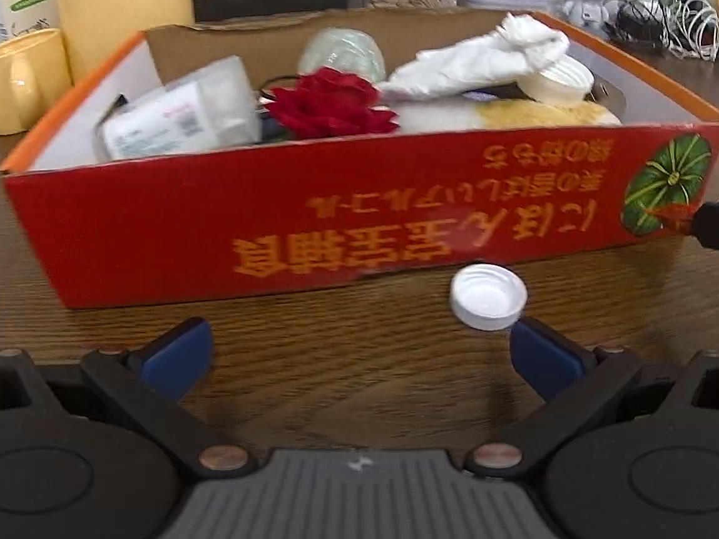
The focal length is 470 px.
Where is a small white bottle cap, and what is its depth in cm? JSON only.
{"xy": [489, 297], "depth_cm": 17.4}
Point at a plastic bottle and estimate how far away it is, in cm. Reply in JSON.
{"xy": [178, 116], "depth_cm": 20.8}
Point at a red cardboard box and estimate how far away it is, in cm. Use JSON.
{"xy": [352, 218], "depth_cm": 16.7}
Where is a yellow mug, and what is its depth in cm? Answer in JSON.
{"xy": [23, 79], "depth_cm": 29.2}
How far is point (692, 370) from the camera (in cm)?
7.3
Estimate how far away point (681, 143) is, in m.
0.17
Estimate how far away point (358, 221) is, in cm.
16.8
